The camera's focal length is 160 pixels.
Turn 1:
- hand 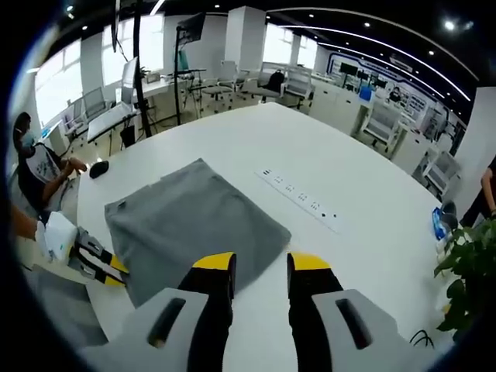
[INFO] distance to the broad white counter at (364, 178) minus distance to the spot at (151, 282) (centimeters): 29
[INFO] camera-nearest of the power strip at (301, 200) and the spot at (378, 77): power strip at (301, 200)
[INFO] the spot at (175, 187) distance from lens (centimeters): 41
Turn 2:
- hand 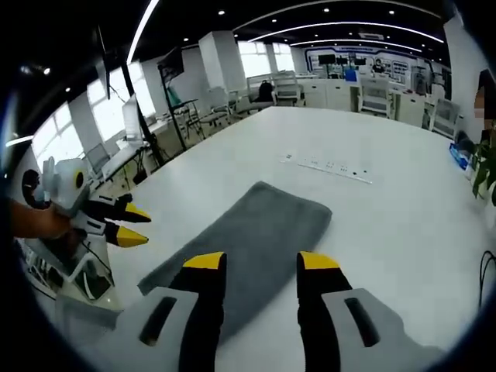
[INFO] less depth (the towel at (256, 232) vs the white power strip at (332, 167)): towel
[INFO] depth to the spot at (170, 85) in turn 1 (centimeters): 164
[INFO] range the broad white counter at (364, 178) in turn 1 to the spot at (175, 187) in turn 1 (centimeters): 63
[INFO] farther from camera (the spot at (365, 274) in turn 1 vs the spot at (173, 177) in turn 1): spot at (173, 177) in turn 1
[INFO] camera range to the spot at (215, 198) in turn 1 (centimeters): 40
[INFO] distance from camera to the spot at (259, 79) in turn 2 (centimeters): 288
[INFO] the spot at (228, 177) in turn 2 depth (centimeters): 47
